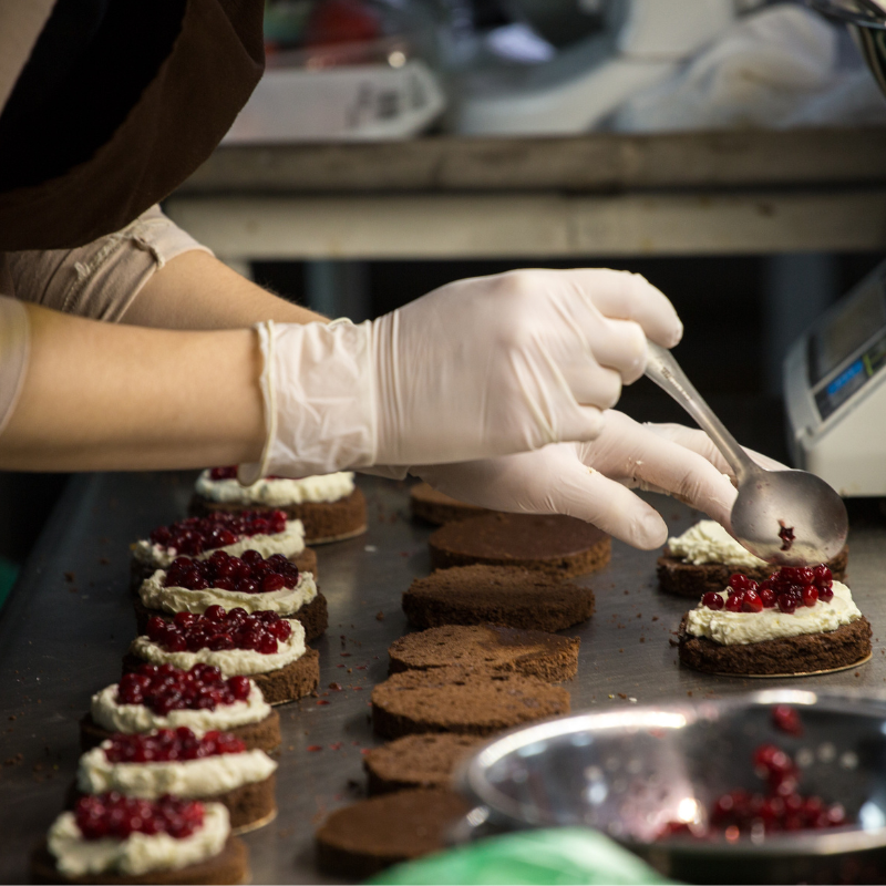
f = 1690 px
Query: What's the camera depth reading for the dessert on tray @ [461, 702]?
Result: 681 mm
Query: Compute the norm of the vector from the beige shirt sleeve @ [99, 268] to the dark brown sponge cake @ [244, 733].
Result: 276 mm
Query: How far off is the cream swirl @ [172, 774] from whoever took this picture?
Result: 604 mm
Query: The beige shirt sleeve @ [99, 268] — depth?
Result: 829 mm
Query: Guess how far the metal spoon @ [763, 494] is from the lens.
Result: 763 mm
